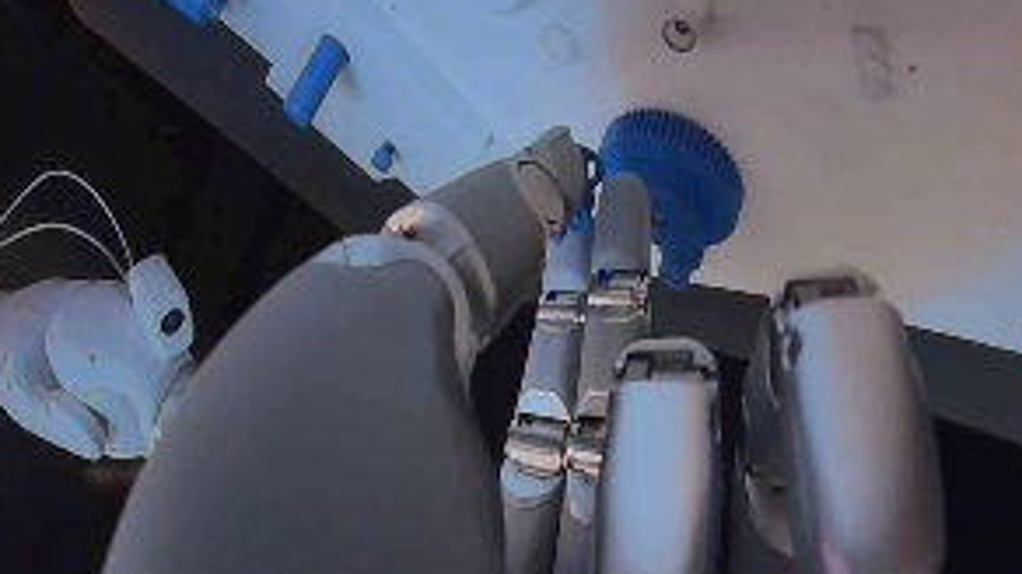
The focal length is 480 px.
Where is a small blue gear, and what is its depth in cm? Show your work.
Pixel: (694, 187)
Edges: (642, 110), (709, 245)
Size in pixels = √((709 − 642)² + (245 − 110)²) = 151 px
Physical size ≈ 5.1 cm
Depth = focal length × physical size / size in pixels = 480 × 5.1 / 151 = 16.2 cm
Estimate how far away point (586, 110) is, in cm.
17.8
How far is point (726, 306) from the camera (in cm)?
23.9
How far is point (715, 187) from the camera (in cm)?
15.4
